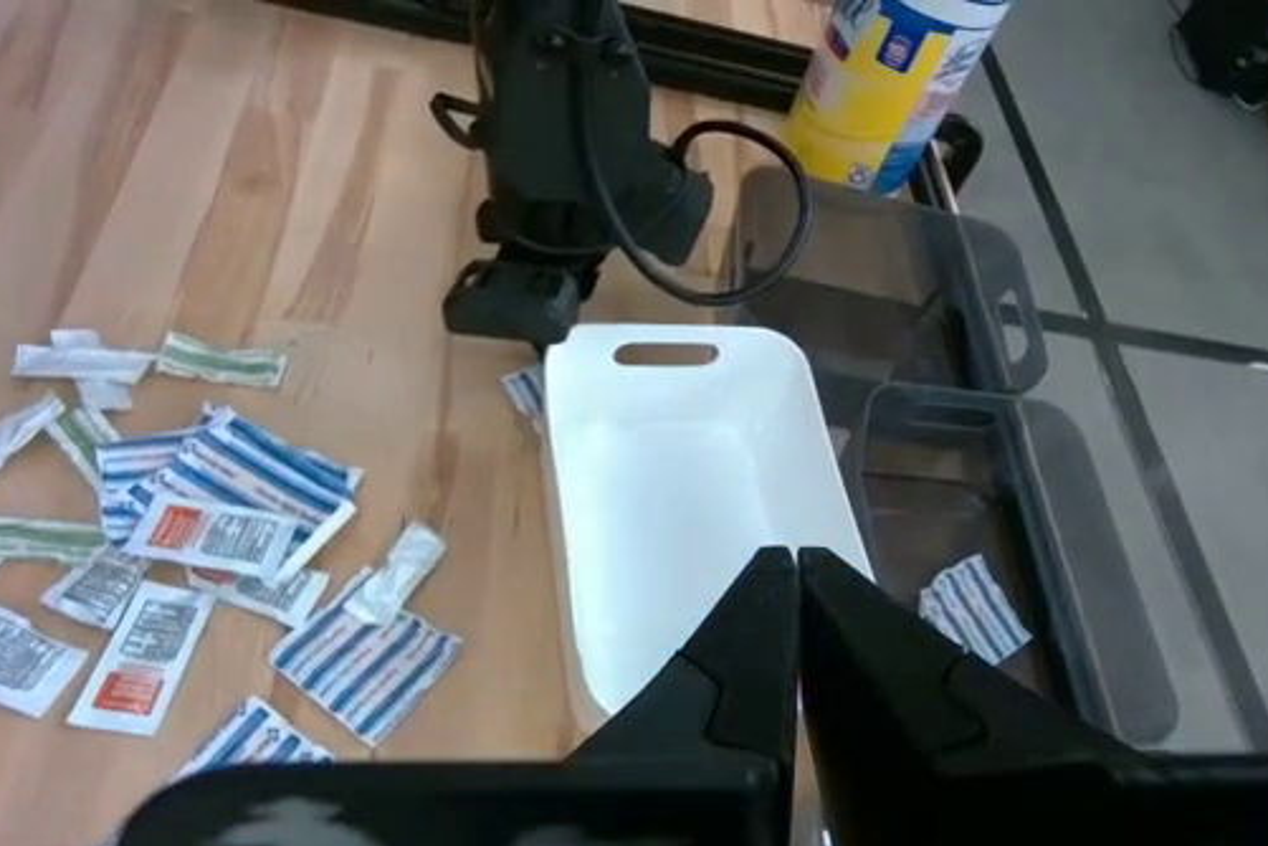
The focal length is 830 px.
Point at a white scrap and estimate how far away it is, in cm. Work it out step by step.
Location: (380, 596)
Edge pixels: (363, 619), (432, 531)
Size in the image = √((432 - 363)² + (619 - 531)²) = 112 px
Actual size ≈ 5.2 cm
Distance = focal length × actual size / size in the image = 830 × 5.2 / 112 = 38.5 cm
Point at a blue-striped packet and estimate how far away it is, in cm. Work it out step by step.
Location: (365, 667)
Edge pixels: (319, 614), (420, 698)
Size in the image = √((420 - 319)² + (698 - 614)²) = 131 px
Actual size ≈ 6.1 cm
Distance = focal length × actual size / size in the image = 830 × 6.1 / 131 = 38.6 cm
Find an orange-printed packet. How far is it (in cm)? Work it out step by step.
Location: (122, 705)
Edge pixels: (110, 645), (178, 679)
Size in the image = √((178 - 110)² + (679 - 645)²) = 76 px
Actual size ≈ 3.2 cm
Distance = focal length × actual size / size in the image = 830 × 3.2 / 76 = 34.9 cm
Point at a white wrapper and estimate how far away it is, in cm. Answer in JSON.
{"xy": [16, 667], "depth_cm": 33.2}
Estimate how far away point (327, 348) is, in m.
0.45
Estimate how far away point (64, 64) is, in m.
0.50
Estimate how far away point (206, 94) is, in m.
0.52
